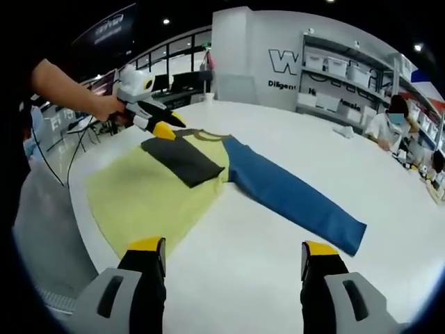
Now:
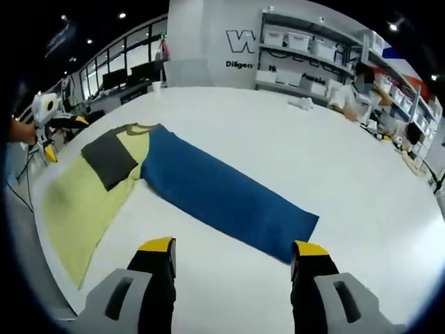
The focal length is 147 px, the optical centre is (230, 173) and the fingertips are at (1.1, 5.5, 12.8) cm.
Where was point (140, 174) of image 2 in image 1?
[228, 177]
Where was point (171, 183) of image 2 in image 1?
[263, 190]
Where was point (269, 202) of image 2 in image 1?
[332, 210]
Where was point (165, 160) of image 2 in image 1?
[251, 169]
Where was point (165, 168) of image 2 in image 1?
[252, 176]
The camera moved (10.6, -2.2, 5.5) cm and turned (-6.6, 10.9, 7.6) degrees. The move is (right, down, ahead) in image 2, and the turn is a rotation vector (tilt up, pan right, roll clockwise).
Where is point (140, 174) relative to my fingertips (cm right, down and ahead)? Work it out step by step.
Match in image 1: (228, 177)
Lens distortion: too large to triangulate
Depth by eye ≈ 23.6 cm
Right of the camera ≈ -16.8 cm
Down from the camera ≈ 0.1 cm
From the fingertips = (right, down, depth) - fingertips = (-16.8, 0.1, 23.6) - (1.1, 5.5, 12.8) = (-17.9, -5.4, 10.8) cm
Between the fingers? no
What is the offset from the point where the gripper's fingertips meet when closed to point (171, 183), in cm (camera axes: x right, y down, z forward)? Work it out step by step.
Match in image 1: (263, 190)
Lens distortion: small
Without the rotation = (263, 190) rotated by (6.6, -10.9, -7.6) degrees = (235, 170)
Disparity in x = 235 - 171 = 64 px
Pixels from centre = 235 - 230 = 5 px
Depth = (focal length · move right - pixels from centre · move ahead) / disparity = (147 · 10.6 - 5 · 5.5) / 64 = (1558.2 - 27.5) / 64 = 1530.7 / 64 = 23.9 cm
Right of the camera ≈ -10.2 cm
Down from the camera ≈ 1.7 cm
From the fingertips = (right, down, depth) - fingertips = (-10.2, 1.7, 23.9) - (1.1, 5.5, 12.8) = (-11.3, -3.8, 11.1) cm
Between the fingers? no
